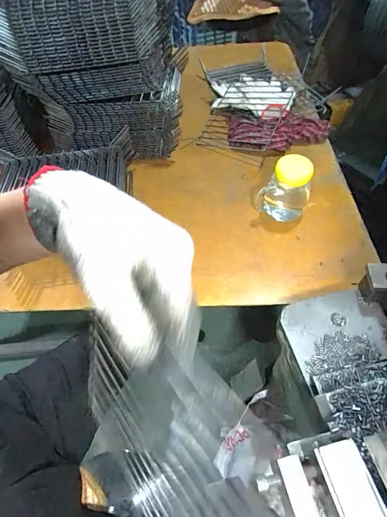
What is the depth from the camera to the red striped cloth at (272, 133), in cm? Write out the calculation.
Edge pixels: (227, 131), (329, 133)
True size parallel to the image plane: about 24.2 cm
Size in the image = sqrt((329 - 227)^2 + (133 - 131)^2) = 102 px
Focal length: about 300 px
Distance from the camera = focal length * true size / size in the image = 300 * 24.2 / 102 = 71.2 cm
